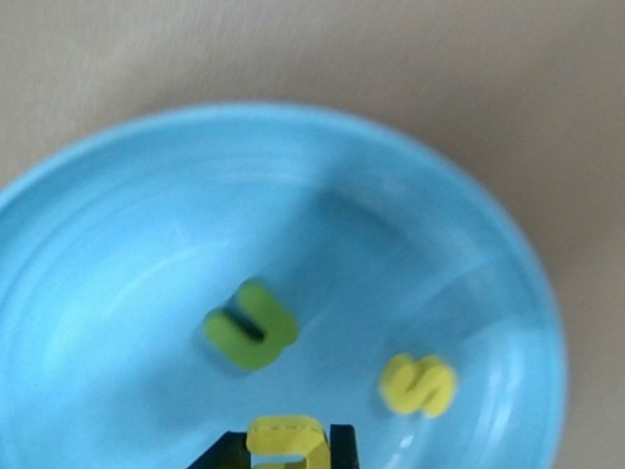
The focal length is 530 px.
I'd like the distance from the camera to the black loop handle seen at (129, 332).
I can't spot any black loop handle.

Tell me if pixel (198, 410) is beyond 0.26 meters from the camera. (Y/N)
N.

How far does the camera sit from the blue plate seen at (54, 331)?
Approx. 0.160 meters.

